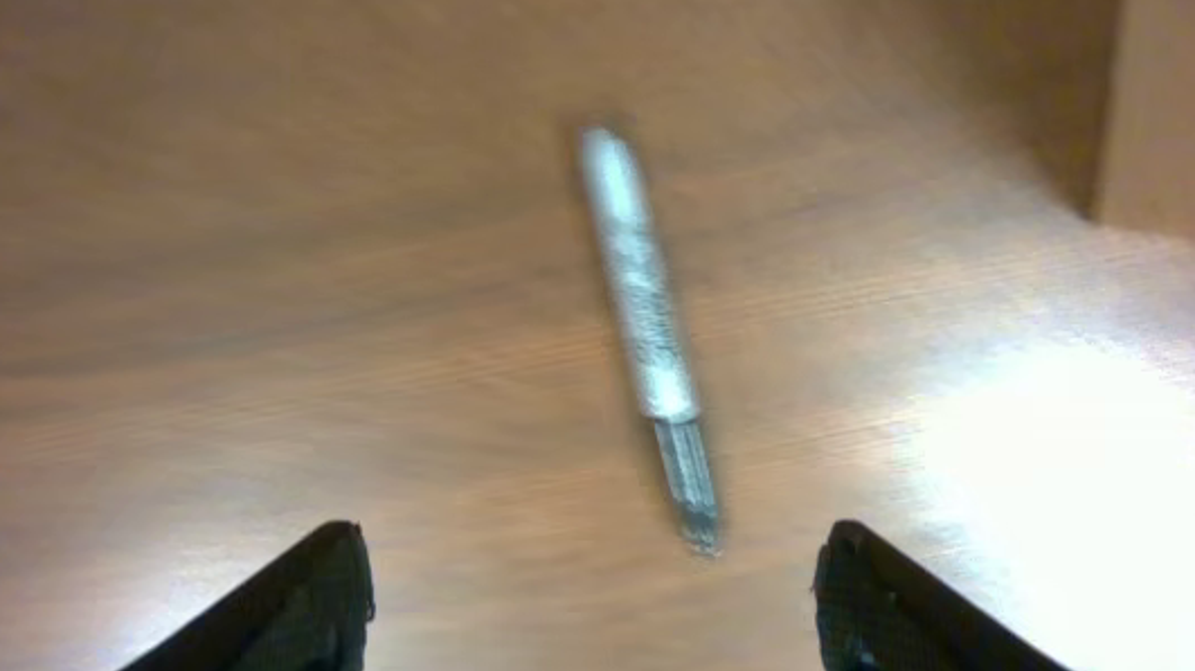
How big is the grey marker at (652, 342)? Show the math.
Physical size ≈ 14.0 cm
Edges: (600, 130), (704, 552)
Size in pixels = √((704 − 600)² + (552 − 130)²) = 435 px
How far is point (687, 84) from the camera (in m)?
0.210
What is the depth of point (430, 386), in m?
0.222
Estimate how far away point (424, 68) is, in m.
0.203
